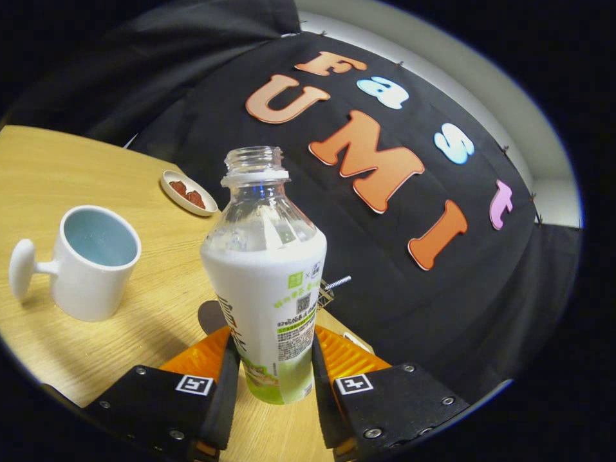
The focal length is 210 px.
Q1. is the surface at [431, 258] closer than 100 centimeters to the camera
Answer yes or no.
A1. yes

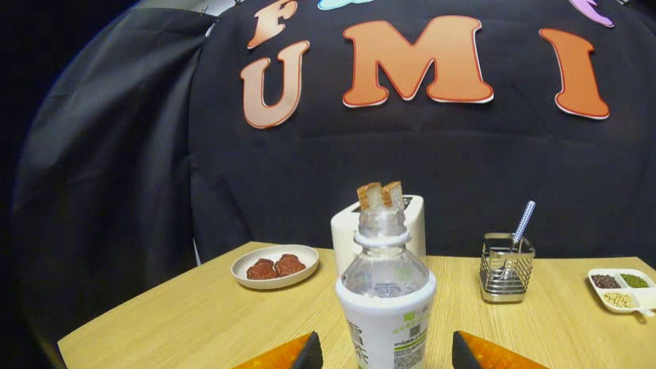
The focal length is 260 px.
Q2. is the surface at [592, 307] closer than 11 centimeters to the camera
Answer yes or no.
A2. no

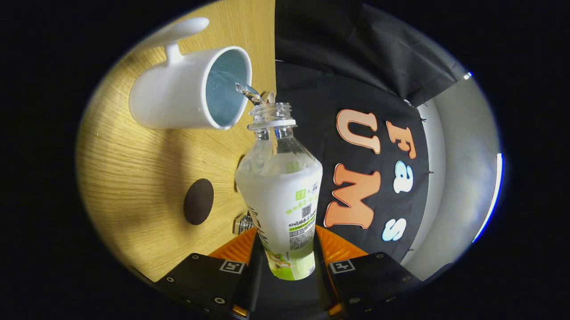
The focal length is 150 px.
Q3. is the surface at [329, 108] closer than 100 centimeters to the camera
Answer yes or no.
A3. yes

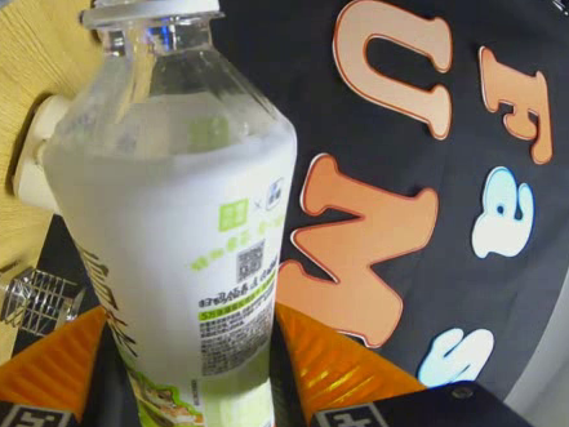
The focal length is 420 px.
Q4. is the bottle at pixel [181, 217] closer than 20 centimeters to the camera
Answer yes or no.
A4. yes

